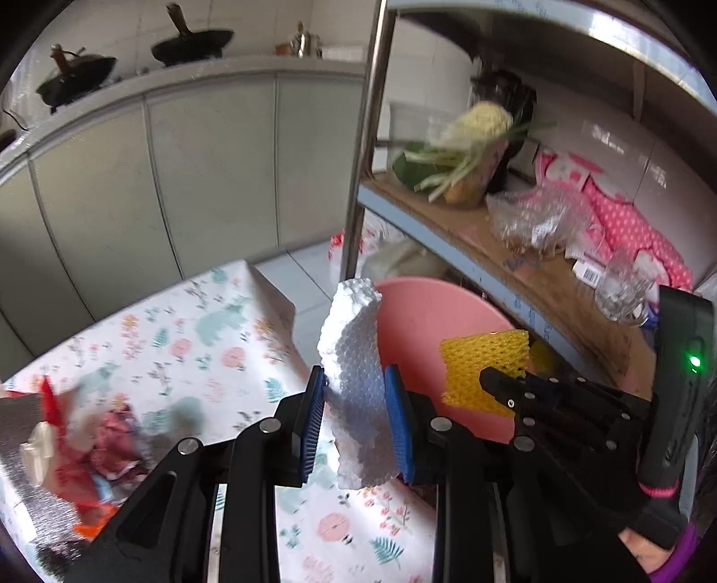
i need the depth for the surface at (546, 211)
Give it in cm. 28.8 cm
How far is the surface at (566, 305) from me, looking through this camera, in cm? 28.4 cm
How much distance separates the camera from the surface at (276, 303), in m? 0.374 m
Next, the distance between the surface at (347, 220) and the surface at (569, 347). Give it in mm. 467 mm
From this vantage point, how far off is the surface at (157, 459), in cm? 15.4 cm
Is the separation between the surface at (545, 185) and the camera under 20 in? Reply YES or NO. YES
